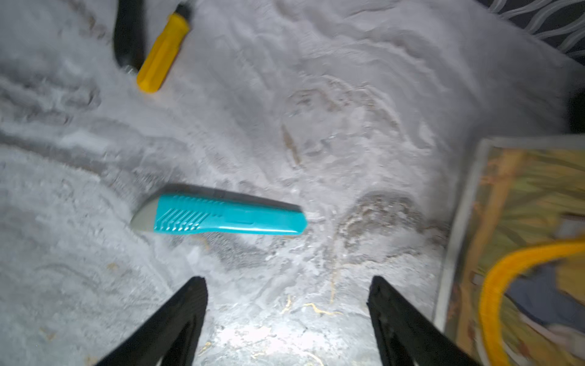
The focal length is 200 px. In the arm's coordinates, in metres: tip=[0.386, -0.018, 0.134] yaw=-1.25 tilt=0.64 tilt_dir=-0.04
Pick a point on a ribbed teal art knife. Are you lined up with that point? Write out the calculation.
Ribbed teal art knife: pixel (221, 215)
Going straight down, the gripper lands at: (260, 242)
Offset right in the image ≈ -0.037 m
Offset up in the image ≈ 0.027 m
Image right, in the arm's axes = (cos(yaw), sin(yaw)) = (cos(-1.25), sin(-1.25)) = (0.315, -0.949)
Image up, in the arm's axes = (-sin(yaw), cos(yaw)) = (0.949, 0.315)
Move = offset right · image right + offset up · image up = -0.037 · (0.315, -0.949) + 0.027 · (0.949, 0.315) = (0.014, 0.044) m
Goal = tip + move = (0.386, -0.018) + (0.014, 0.044) = (0.400, 0.026) m
Length of the move = √(0.014² + 0.044²) = 0.046 m
Lined up (within 0.02 m)? 0.046 ≥ 0.02, so no
